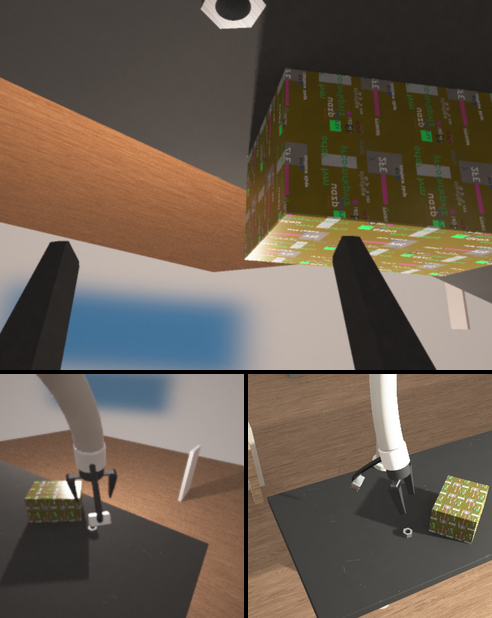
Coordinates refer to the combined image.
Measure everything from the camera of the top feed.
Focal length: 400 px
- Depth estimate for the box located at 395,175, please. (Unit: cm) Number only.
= 22.6
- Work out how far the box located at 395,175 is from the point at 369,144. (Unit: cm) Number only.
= 2.2
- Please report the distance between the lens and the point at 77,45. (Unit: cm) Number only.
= 22.6
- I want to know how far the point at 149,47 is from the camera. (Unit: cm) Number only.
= 22.6
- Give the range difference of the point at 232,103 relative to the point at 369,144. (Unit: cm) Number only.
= 4.7
